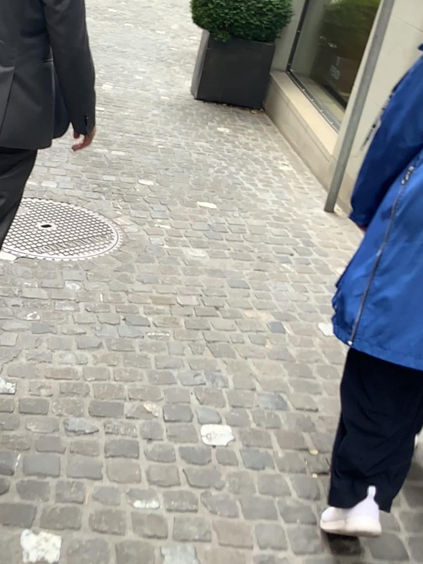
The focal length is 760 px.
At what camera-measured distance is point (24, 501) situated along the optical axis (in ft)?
6.18

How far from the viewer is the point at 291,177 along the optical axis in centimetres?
488

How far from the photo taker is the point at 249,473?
7.06ft

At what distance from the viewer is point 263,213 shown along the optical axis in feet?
13.7

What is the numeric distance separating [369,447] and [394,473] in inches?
3.2

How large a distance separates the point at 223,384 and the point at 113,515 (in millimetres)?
734

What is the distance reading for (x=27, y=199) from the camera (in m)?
3.74

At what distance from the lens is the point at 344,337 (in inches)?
72.7

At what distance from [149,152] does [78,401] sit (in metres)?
2.80

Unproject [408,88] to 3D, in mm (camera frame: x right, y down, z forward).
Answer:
(458, -450, 1763)

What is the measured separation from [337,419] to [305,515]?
12.0 inches

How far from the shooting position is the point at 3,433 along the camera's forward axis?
210 cm

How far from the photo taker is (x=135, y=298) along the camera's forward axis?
117 inches

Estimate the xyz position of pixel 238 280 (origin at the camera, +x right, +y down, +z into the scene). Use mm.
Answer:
(114, -6, 3292)

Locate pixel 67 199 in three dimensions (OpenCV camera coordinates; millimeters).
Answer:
(-745, -428, 3845)

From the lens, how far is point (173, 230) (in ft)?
12.1
